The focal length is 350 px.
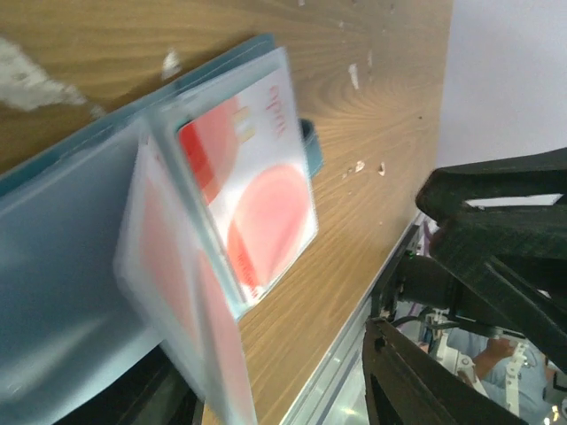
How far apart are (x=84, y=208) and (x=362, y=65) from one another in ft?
0.716

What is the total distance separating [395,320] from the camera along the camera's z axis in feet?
1.491

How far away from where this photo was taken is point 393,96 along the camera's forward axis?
32.8 cm

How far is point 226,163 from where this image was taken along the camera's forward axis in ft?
0.390

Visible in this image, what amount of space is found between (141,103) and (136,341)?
0.072 m

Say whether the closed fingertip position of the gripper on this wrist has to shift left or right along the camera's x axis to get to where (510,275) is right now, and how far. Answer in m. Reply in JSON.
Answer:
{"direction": "right", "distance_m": 0.064}

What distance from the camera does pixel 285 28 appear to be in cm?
15.8

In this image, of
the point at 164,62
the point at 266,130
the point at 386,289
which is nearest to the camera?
the point at 164,62

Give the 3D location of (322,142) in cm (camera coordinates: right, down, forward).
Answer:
(2.4, -4.4, 21.0)

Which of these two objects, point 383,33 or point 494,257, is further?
point 383,33

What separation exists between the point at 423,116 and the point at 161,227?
454 mm

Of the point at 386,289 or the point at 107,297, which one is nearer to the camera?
the point at 107,297

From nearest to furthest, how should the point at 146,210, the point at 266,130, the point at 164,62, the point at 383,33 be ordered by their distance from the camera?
1. the point at 146,210
2. the point at 164,62
3. the point at 266,130
4. the point at 383,33

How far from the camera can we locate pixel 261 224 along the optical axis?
0.468 feet

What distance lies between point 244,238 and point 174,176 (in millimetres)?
41

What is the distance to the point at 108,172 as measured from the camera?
0.090m

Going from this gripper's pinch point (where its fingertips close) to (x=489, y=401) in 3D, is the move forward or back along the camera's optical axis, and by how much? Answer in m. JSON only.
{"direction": "back", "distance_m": 0.041}

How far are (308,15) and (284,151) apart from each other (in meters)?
0.080

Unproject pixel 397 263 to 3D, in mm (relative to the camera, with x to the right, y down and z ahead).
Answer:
(145, 59, 436)

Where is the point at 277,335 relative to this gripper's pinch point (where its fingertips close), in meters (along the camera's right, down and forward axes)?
(-0.003, 0.035, 0.107)

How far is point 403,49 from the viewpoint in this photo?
0.327m

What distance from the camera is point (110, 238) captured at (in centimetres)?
9.4

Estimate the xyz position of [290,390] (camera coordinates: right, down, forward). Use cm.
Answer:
(0.5, 11.7, 23.2)

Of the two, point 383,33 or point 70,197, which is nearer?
point 70,197

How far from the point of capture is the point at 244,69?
4.60 inches

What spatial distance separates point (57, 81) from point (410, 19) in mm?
348

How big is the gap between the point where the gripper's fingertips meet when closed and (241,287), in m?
0.051
